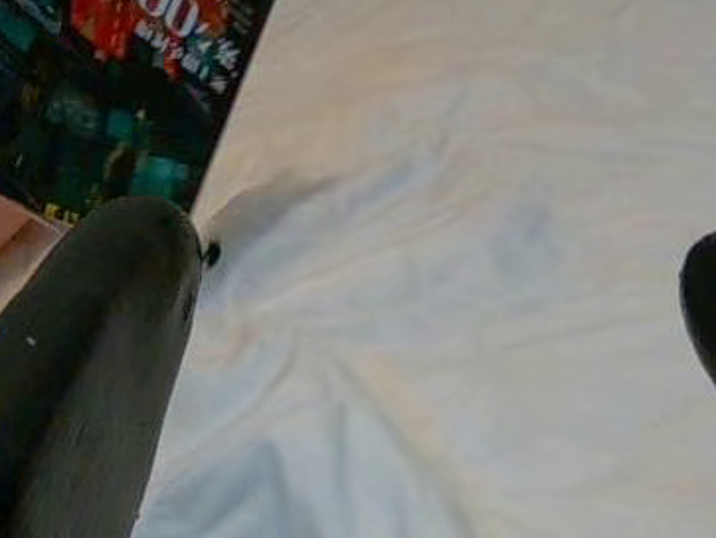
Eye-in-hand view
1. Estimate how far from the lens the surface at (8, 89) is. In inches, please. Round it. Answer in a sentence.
In this image, the depth of the surface at (8, 89) is roughly 15 inches.
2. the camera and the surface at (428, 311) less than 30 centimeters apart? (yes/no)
no
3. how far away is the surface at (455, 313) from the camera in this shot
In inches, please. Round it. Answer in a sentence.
Measured from the camera, the surface at (455, 313) is 18 inches away.
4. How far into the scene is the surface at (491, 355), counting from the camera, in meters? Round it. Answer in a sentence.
The surface at (491, 355) lies at roughly 0.41 meters from the camera.
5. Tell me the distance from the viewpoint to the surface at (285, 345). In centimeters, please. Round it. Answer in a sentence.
The surface at (285, 345) has a depth from the camera of 44 centimeters.
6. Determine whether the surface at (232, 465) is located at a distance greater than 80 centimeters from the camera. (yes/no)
no
